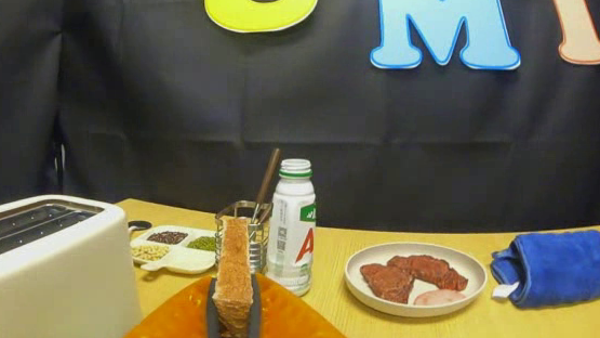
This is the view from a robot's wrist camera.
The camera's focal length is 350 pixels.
(1) Where along the depth axis is the small white divided dish at (174, 249), counting from the camera (centimeters)? A rough figure will do. Spell it out.
Solution: Fifty-three centimetres.
(2) How far is the small white divided dish at (174, 249) located from the spot at pixel (180, 154) (centimeters)? A rough figure will do. Spell it out.
Solution: Thirty-two centimetres.
(3) What distance is the round pale plate at (413, 307) from the camera at (centimeters)? A rough figure will do. Spell it out.
Solution: Thirty-five centimetres.
(4) Can you tell me whether the white bottle at (293, 226) or the spot at pixel (328, 211) is closer to the camera?
Solution: The white bottle at (293, 226).
(5) how far behind the spot at pixel (147, 232), depth-wise, is the spot at pixel (180, 154) (centimeters)? A rough figure will do. Spell it out.
Solution: Nineteen centimetres.
